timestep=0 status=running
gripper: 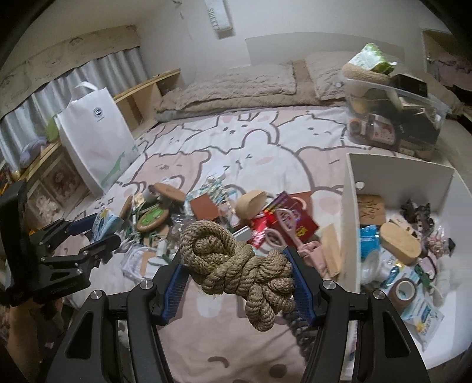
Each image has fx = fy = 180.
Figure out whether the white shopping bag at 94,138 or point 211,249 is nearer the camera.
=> point 211,249
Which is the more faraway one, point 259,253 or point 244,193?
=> point 244,193
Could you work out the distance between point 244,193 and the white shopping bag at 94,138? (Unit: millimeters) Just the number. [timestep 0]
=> 576
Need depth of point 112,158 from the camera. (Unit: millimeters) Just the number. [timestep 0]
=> 571
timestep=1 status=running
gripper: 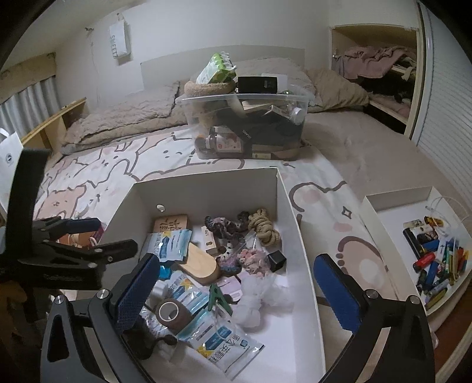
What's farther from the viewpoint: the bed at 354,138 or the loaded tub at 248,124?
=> bed
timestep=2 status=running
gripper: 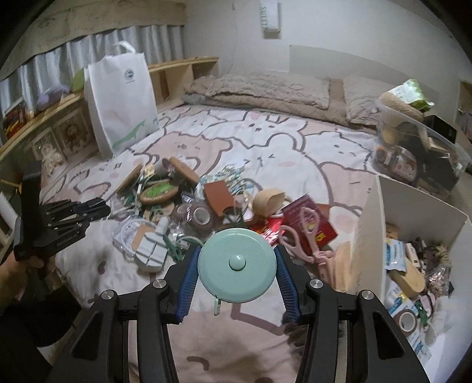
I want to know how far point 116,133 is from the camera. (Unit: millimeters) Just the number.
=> 510
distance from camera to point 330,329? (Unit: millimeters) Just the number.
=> 48
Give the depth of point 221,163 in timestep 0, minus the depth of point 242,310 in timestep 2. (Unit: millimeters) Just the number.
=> 330
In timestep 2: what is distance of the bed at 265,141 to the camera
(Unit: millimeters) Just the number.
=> 574
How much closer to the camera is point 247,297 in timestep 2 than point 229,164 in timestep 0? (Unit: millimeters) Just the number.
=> 426
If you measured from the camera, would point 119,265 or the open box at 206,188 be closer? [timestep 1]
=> point 119,265
